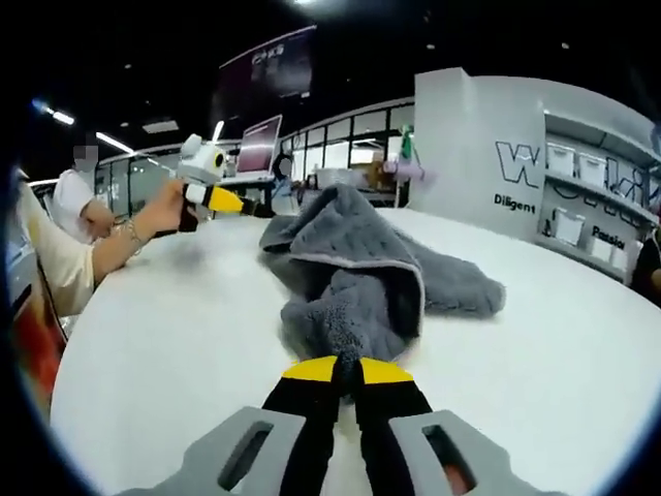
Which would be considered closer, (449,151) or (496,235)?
(496,235)

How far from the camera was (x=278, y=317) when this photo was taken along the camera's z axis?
0.20 meters

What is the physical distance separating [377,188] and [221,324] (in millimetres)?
2831

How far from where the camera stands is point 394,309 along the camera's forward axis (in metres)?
0.17

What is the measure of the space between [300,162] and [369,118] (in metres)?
2.59

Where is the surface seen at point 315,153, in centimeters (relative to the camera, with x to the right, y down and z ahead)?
(-67.6, -268.6, 514.3)

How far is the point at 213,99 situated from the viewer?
725 mm

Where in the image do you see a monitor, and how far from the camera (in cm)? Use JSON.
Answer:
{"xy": [258, 145], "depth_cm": 76.4}

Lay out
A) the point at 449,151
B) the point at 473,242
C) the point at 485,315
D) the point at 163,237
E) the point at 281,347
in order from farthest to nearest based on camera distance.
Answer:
the point at 449,151 > the point at 473,242 > the point at 163,237 > the point at 485,315 > the point at 281,347

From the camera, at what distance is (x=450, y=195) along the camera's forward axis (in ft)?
7.73

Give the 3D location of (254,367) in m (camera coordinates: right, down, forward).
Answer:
(-0.062, 0.078, 0.134)

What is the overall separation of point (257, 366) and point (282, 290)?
11.6 cm

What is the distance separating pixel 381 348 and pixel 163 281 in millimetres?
291

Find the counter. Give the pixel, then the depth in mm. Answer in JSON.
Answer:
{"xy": [165, 341], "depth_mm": 134}

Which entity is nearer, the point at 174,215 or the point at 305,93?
the point at 174,215

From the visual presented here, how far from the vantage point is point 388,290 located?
17.6cm

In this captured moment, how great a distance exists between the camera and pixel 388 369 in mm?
92

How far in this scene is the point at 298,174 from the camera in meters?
5.79

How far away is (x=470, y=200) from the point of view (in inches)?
87.05
